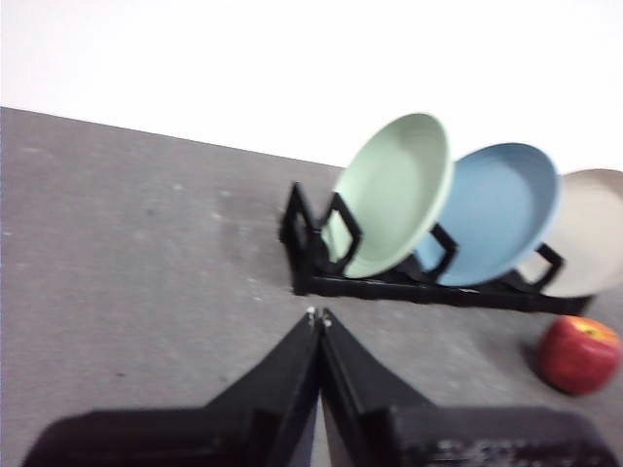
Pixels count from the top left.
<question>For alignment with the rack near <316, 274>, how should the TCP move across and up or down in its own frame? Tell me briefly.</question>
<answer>Shift 2 mm left and 136 mm down.</answer>
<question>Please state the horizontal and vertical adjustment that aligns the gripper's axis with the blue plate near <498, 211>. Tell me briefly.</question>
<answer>You'd move 210 mm right and 85 mm down.</answer>
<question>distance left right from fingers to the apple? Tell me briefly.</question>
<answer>Should be 244 mm right.</answer>
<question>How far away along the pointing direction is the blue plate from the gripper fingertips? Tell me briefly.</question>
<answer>Around 380 mm to go.</answer>
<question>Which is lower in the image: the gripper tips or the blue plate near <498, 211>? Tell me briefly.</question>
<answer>The gripper tips are lower in the image.</answer>
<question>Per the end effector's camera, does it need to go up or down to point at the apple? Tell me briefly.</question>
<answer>Down, in the image.</answer>
